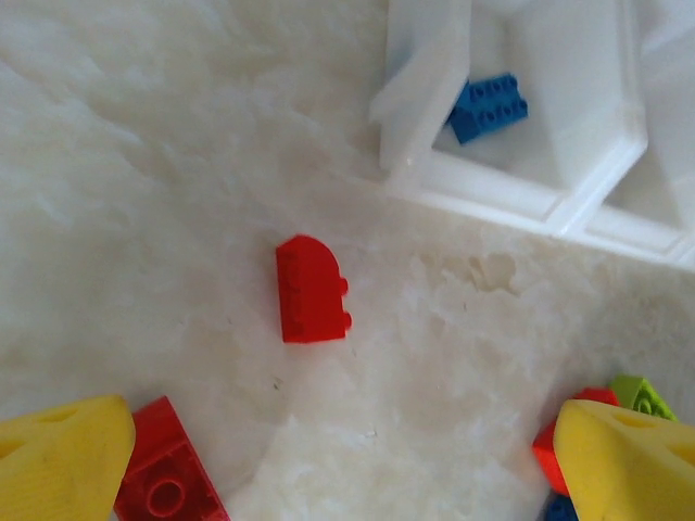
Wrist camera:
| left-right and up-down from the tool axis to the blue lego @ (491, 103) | Right: 9.1 cm, then up: 4.6 cm |
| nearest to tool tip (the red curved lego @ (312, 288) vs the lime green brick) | The red curved lego |
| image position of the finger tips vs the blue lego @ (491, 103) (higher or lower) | Lower |
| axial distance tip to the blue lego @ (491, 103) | 21.1 cm |
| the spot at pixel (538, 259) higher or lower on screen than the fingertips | Higher |
